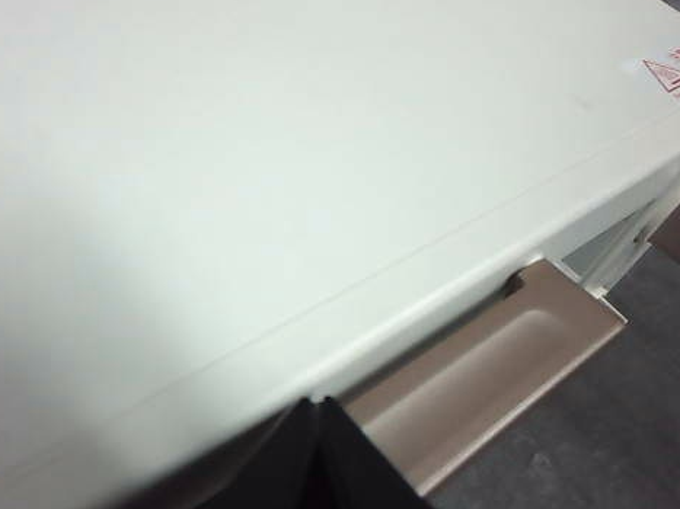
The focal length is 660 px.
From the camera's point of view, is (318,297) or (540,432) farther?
(540,432)

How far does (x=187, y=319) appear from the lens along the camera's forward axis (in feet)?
0.414

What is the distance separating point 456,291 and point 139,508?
0.254ft

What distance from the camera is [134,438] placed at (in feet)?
0.360

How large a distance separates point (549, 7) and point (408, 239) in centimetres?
13.8

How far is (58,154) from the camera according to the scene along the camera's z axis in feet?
0.486

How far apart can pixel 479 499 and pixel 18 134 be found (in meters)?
0.282

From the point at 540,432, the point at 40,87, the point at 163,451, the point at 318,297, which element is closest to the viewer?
the point at 163,451

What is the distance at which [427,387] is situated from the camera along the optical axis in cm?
14.1

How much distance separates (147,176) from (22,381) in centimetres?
5.5

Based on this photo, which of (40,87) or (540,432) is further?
(540,432)

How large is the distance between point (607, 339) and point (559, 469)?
22.6 cm

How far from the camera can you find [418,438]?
13.3 centimetres

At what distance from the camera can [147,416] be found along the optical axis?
112mm

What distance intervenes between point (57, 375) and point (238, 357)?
0.032 metres

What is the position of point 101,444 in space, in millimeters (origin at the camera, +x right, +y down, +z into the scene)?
(-39, 31, 108)

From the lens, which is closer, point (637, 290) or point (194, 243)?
point (194, 243)

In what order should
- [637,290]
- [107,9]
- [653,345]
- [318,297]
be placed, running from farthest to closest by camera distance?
[637,290]
[653,345]
[107,9]
[318,297]

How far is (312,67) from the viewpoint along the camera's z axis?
189mm

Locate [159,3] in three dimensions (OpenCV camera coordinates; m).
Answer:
(-0.054, -0.075, 0.197)

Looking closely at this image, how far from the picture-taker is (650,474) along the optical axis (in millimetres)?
371

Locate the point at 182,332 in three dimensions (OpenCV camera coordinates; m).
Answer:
(-0.030, 0.015, 0.124)

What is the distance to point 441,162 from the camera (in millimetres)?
172
